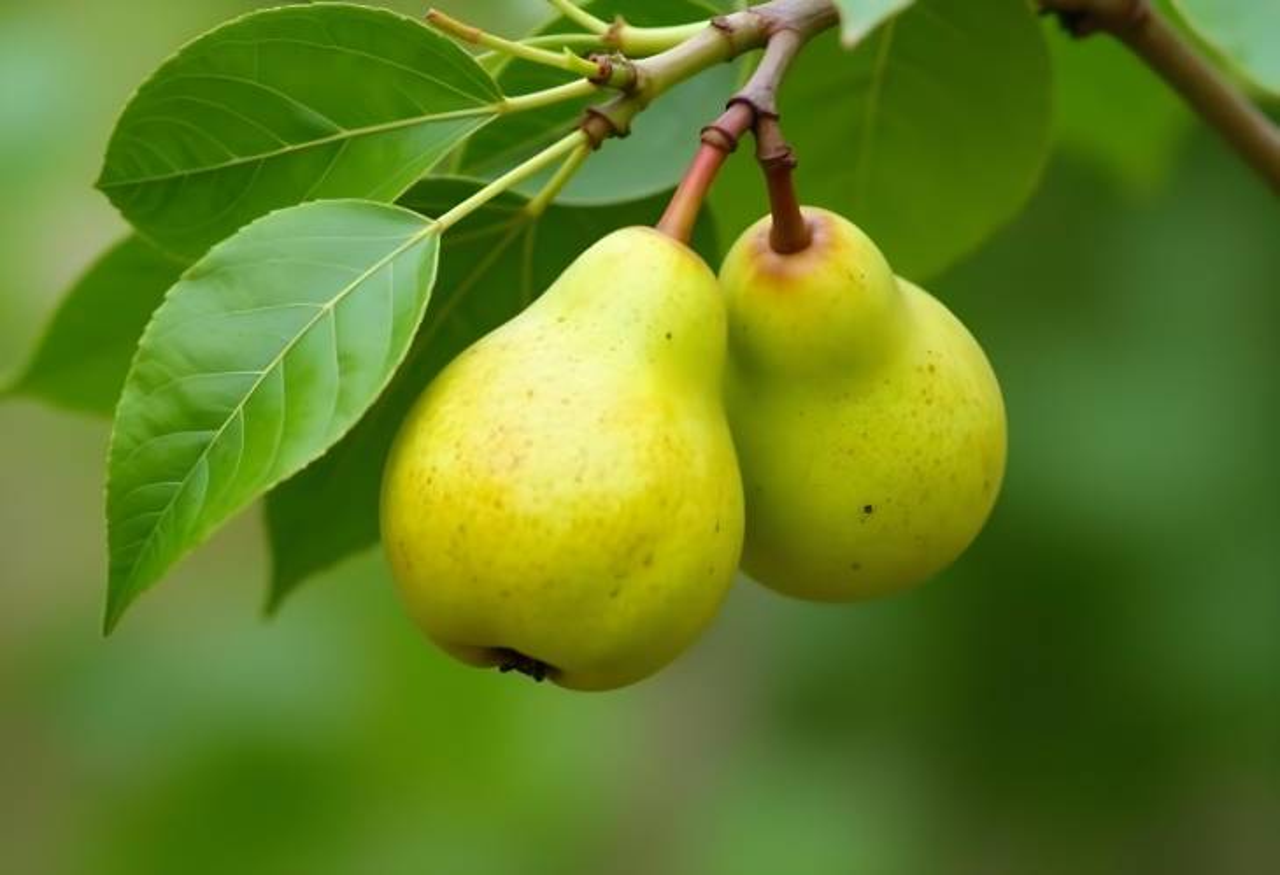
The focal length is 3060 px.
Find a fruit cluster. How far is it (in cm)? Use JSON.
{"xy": [688, 451], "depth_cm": 56.4}
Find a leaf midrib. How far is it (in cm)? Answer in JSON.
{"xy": [298, 146], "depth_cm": 61.9}
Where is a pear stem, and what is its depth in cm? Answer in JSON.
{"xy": [767, 148], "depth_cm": 58.0}
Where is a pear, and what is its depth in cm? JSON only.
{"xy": [576, 474], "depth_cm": 55.2}
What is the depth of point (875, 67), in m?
0.737
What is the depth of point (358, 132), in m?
0.617
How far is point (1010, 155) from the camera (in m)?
0.735
